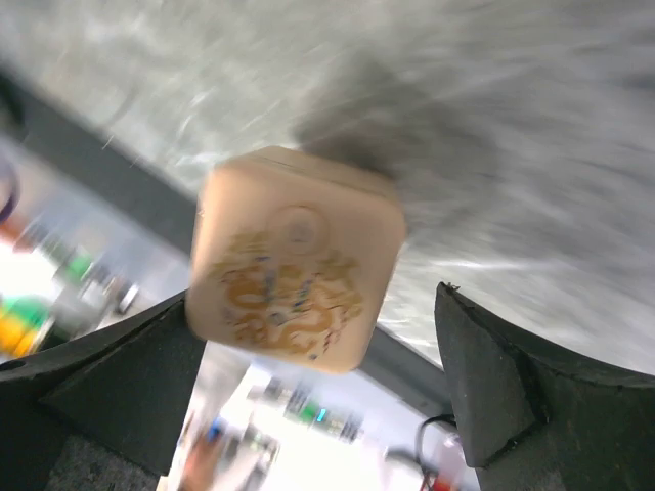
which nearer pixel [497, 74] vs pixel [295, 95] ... Pixel [497, 74]
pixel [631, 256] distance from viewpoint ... 5 inches
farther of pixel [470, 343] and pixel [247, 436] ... Pixel [247, 436]
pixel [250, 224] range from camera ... 4 inches
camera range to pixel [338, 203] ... 4 inches
